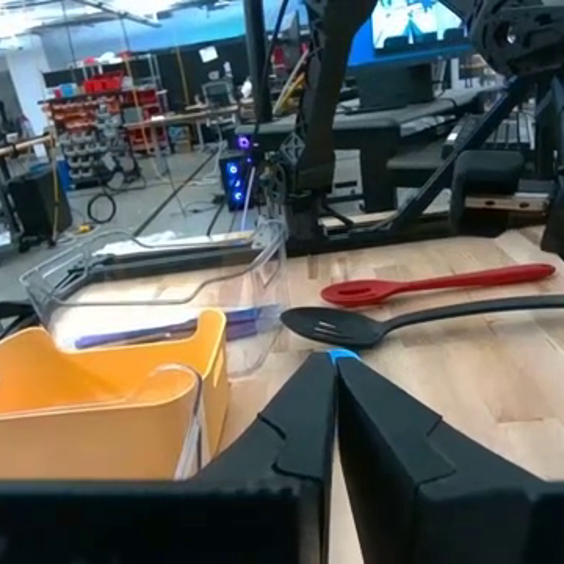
Question: My fingers vs the black slotted spoon: how far apart, left to right? In millimeters, please.
Answer: Right by 41 mm.

Question: How far past the fingertips, in the pointing direction, is the black slotted spoon? In millimeters, please.
Answer: 364 mm.

